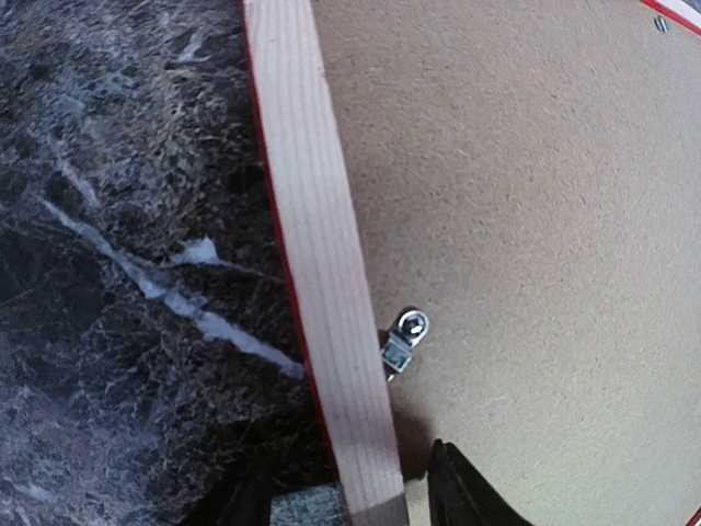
How far into the scene is the small metal turn clip at pixel <403, 338>, counting from the camera? In centimeters, please.
=> 9.7 cm
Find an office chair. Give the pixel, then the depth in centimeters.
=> Can't see any office chair
What distance separates the surface at <122, 230> from the camera? In centimeters, please.
=> 8.3 cm
Tell me the distance between the camera and the surface at <409, 338>. In centimeters, please.
=> 9.8 cm
